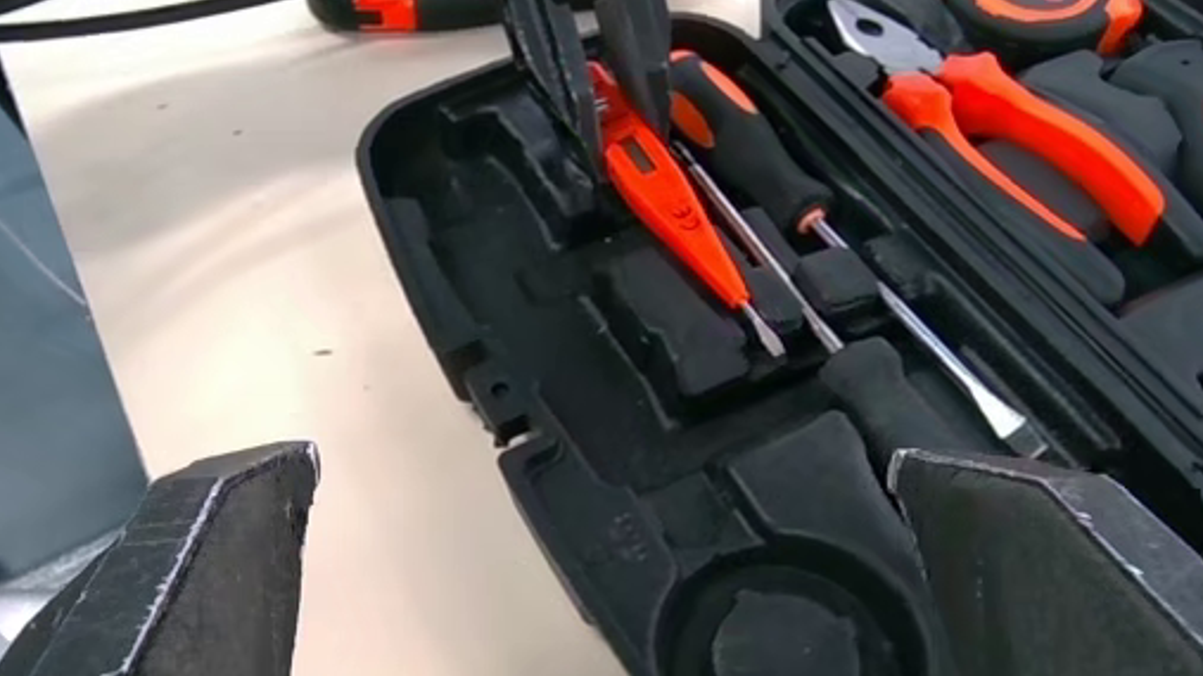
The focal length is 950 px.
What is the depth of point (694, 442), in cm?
24.8
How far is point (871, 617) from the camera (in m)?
0.210
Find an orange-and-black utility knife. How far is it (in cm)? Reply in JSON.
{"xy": [959, 100], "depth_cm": 29.6}
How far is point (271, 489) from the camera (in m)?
0.087
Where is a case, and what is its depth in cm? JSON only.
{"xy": [694, 475], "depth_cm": 23.6}
